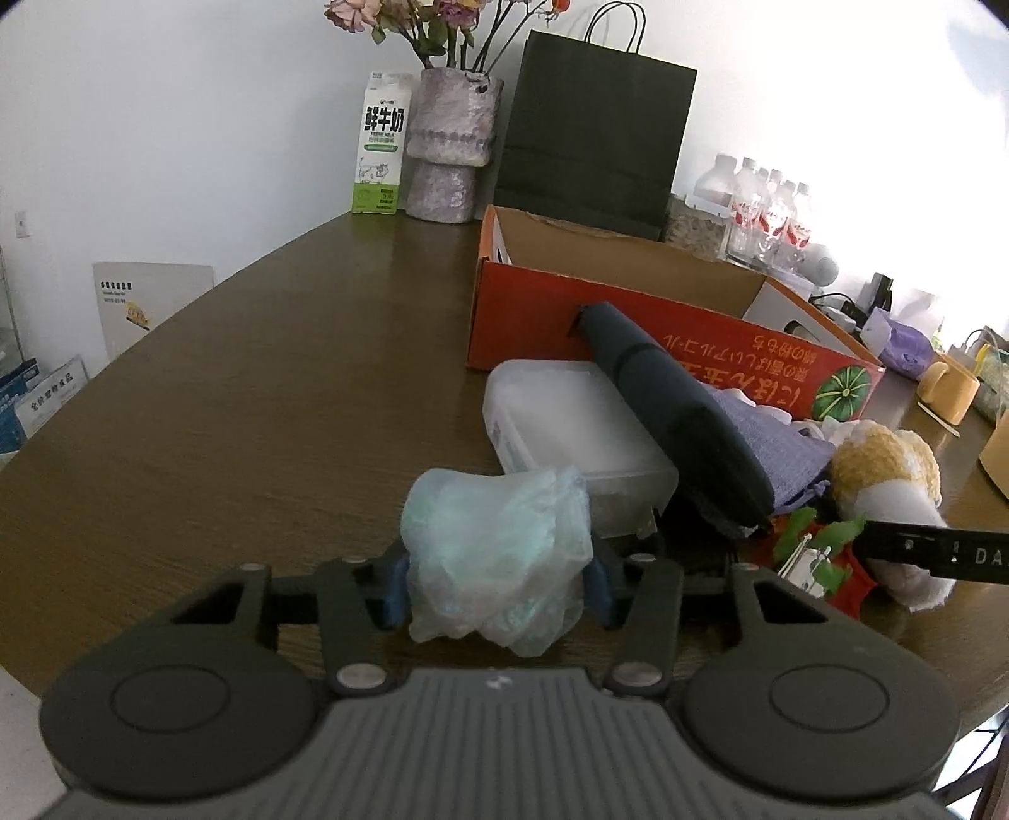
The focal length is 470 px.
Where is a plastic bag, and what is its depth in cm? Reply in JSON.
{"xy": [499, 550], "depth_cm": 11.8}
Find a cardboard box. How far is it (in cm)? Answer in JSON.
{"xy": [709, 331], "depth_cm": 27.5}
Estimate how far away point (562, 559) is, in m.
0.117
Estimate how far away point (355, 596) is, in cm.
8.4
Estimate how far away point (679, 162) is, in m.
0.689
